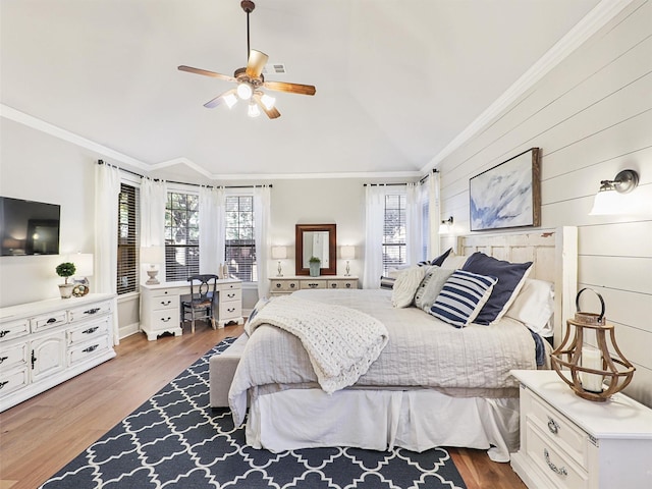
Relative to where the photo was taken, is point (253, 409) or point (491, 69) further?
point (491, 69)

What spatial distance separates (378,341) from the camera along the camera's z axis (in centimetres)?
204

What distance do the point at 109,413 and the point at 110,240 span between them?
2.42 m

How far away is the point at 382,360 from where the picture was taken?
2.04 metres

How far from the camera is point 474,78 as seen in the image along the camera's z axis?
8.97ft

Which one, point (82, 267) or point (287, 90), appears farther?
point (82, 267)

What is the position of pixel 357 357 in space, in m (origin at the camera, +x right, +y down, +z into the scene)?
(0.19, 0.70, 1.97)

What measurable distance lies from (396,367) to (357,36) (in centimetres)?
292

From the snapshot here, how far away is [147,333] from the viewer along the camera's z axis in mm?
4531

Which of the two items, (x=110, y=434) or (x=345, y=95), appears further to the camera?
(x=345, y=95)

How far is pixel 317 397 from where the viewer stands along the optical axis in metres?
2.07

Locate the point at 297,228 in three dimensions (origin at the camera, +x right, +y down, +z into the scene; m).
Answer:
(-0.50, -0.28, 5.68)

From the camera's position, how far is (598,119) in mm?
1843

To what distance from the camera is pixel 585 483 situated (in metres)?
1.34

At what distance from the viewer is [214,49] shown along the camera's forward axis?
3152 millimetres

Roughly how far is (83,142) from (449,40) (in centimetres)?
414

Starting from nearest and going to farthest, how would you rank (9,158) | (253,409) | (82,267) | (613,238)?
(613,238)
(253,409)
(9,158)
(82,267)

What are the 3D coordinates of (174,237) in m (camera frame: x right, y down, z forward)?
(-2.57, -0.11, 5.36)

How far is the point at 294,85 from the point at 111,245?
332 centimetres

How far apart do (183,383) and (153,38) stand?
323 cm

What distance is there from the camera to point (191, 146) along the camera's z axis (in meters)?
4.95

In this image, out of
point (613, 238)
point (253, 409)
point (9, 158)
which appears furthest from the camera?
point (9, 158)

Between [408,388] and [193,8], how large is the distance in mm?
3400
